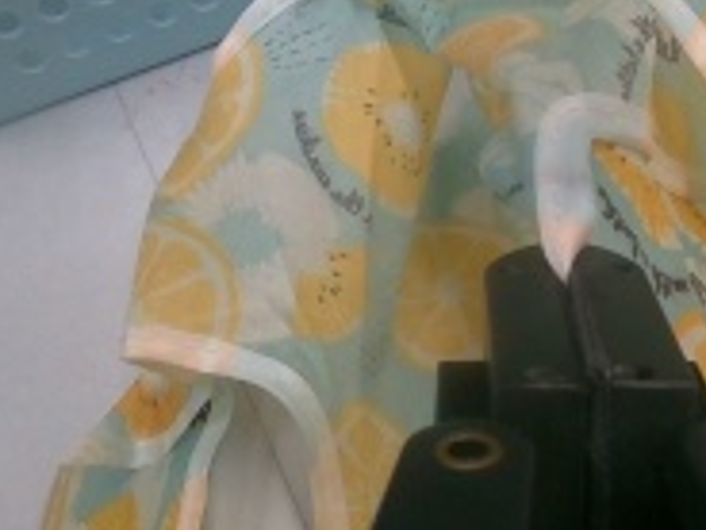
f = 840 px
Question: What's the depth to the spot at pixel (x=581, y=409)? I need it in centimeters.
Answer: 8.0 cm

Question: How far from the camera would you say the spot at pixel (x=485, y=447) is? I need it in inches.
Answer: 2.9 in

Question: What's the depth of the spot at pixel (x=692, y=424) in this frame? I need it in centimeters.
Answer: 7.5 cm

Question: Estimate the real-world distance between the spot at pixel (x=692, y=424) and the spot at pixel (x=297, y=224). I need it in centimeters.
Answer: 12.1 cm

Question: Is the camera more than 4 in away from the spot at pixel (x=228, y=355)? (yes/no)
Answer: Yes

